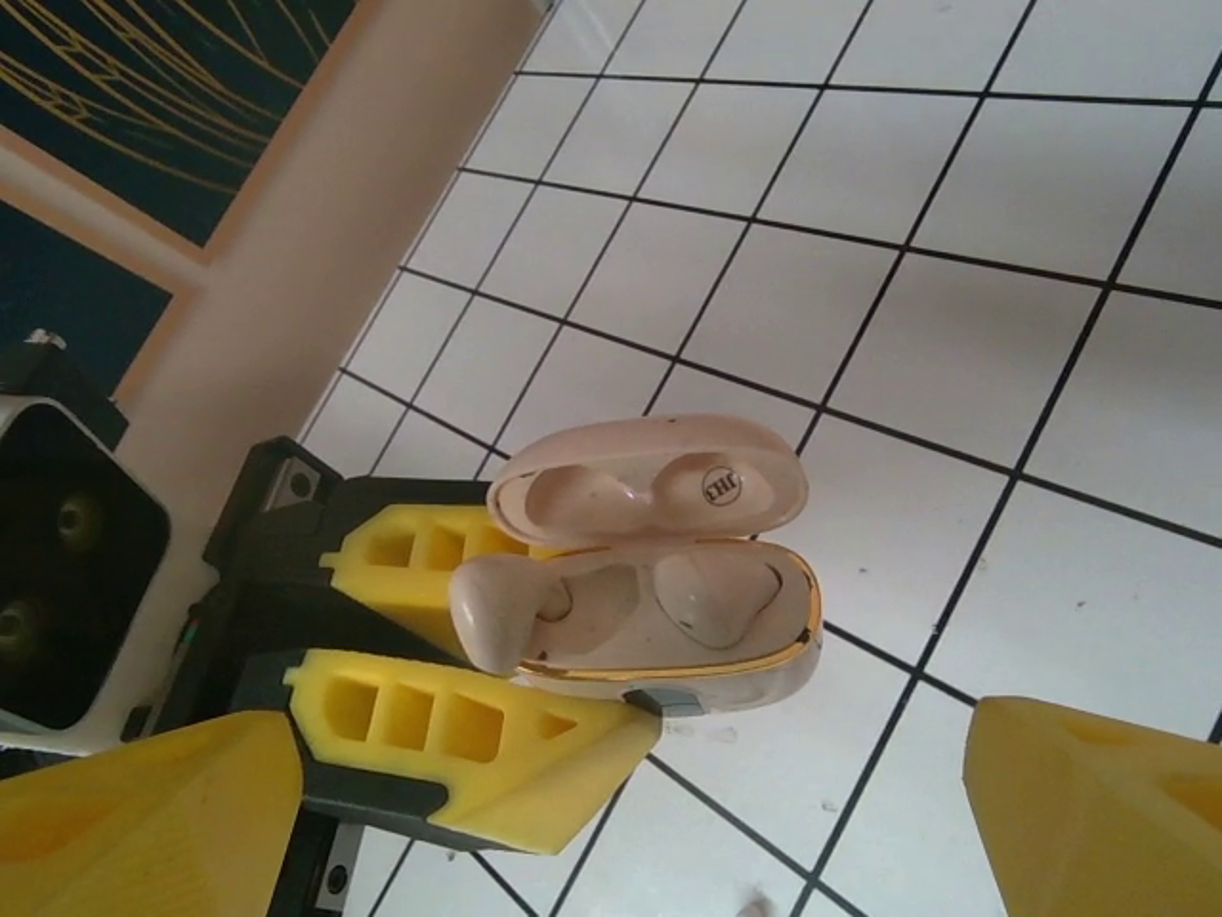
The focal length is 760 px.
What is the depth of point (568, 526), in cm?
13.0
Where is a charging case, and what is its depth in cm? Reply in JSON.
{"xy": [625, 495], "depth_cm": 12.7}
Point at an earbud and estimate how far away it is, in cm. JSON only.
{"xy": [499, 591], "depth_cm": 11.5}
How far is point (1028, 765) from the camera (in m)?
0.079
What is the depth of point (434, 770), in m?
0.125
